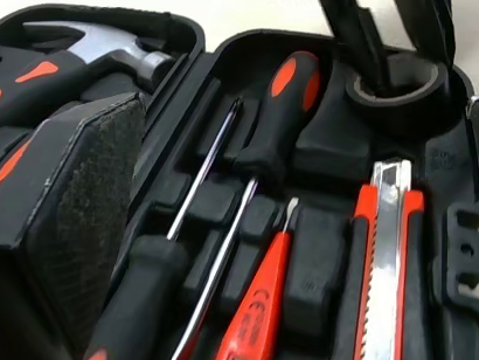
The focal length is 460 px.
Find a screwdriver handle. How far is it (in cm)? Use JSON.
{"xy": [292, 91], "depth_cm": 23.2}
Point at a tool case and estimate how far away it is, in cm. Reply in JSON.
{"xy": [9, 300], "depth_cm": 5.7}
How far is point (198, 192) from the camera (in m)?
0.199
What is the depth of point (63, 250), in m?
0.062
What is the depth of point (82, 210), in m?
0.067
